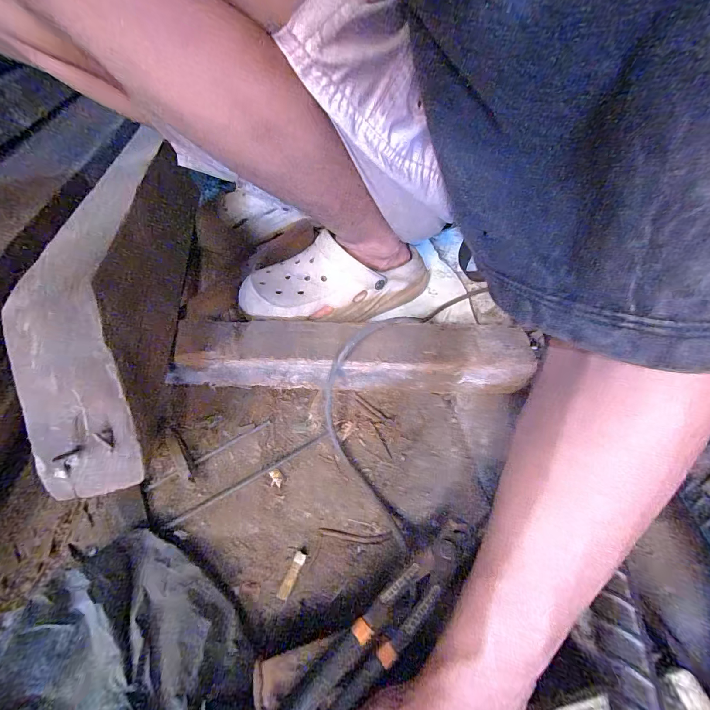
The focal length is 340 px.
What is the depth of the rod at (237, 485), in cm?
35.5
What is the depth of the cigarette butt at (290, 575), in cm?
29.9
